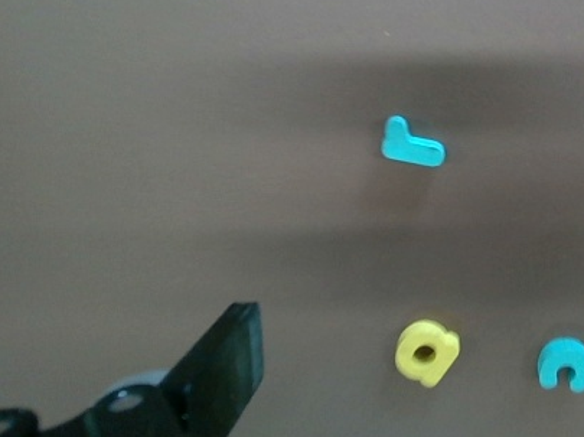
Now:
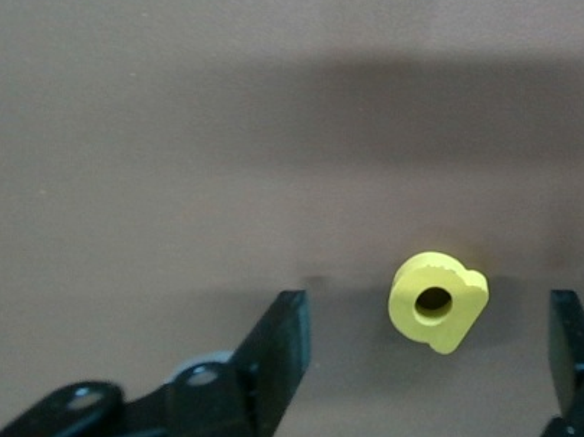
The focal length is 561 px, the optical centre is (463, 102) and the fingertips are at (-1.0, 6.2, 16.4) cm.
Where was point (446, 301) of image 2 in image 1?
[432, 353]
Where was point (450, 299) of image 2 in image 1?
[434, 352]
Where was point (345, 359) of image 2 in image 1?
[360, 395]
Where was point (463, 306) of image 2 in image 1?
[443, 356]
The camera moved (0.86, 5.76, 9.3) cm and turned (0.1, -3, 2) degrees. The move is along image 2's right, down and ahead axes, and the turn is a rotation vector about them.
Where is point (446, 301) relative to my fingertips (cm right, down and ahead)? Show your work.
In image 1: (432, 353)
Lens distortion: small
Without the rotation = (432, 353) rotated by (-0.1, 3, -2) degrees = (470, 354)
Shift in y = 354 − 301 = 53 px
Pixels from centre = 354 − 102 = 252 px
Depth = (focal length × move down − pixels from centre × move ahead) ÷ shift = (561 × 5.76 − 252 × 9.3) ÷ 53 = (3231.36 − 2343.6) ÷ 53 = 887.76 ÷ 53 = 16.8 cm
Right of the camera = (x − centre x) × depth ÷ focal length = (446 − 463) × 16.8 ÷ 561 = -0.5 cm
Down from the camera = (y − centre y) × depth ÷ focal length = (301 − 102) × 16.8 ÷ 561 = 6.0 cm
From the fingertips = (right, down, depth) − fingertips = (-0.5, 6.0, 16.8) − (-1.0, 6.2, 16.4) = (0.5, -0.2, 0.4) cm
Between the fingers? yes
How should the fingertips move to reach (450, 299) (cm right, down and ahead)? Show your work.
In image 1: (434, 352)
Lens distortion: small
Without the rotation = (434, 352) rotated by (-0.1, 3, -2) degrees = (472, 353)
Shift in y = 353 − 299 = 54 px
Pixels from centre = 353 − 102 = 251 px
Depth = (focal length × move down − pixels from centre × move ahead) ÷ shift = (561 × 5.76 − 251 × 9.3) ÷ 54 = (3231.36 − 2334.3) ÷ 54 = 897.06 ÷ 54 = 16.6 cm
Right of the camera = (x − centre x) × depth ÷ focal length = (450 − 463) × 16.6 ÷ 561 = -0.4 cm
Down from the camera = (y − centre y) × depth ÷ focal length = (299 − 102) × 16.6 ÷ 561 = 5.8 cm
From the fingertips = (right, down, depth) − fingertips = (-0.4, 5.8, 16.6) − (-1.0, 6.2, 16.4) = (0.6, -0.4, 0.2) cm
Between the fingers? yes
